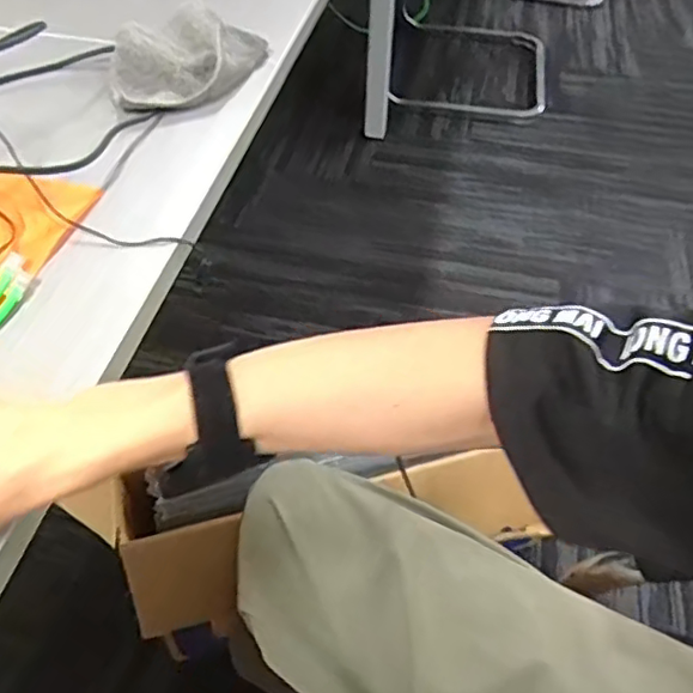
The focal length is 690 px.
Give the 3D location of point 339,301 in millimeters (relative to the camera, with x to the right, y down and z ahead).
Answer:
(-16, -102, 1523)

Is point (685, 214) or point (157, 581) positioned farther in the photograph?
point (685, 214)

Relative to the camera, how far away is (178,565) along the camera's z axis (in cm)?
79.2

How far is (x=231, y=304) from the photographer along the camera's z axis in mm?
1467

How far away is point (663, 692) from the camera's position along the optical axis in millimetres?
509

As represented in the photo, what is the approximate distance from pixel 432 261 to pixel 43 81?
1.035 metres

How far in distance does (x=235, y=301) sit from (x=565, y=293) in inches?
29.39

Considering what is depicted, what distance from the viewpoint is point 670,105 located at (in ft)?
6.328

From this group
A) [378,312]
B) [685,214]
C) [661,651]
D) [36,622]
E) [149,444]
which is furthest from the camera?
[685,214]

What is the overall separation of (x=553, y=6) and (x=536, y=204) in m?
0.931

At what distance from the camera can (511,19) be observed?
212.5 centimetres

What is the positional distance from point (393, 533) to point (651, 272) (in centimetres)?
124.2

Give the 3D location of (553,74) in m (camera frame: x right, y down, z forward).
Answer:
(0.606, -0.795, 1.958)

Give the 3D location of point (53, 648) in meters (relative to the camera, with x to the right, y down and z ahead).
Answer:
(-0.427, 0.437, 1.034)

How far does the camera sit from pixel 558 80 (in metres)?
1.938

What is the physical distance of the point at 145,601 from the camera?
31.06 inches

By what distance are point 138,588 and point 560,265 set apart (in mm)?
1180

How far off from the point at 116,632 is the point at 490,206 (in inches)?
48.41

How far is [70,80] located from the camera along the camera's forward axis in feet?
2.270

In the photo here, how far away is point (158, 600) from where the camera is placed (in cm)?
79.0

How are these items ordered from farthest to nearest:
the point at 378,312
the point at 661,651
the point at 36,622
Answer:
the point at 378,312 > the point at 36,622 > the point at 661,651

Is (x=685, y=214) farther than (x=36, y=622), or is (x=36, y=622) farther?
(x=685, y=214)

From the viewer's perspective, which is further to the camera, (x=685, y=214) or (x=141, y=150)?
(x=685, y=214)
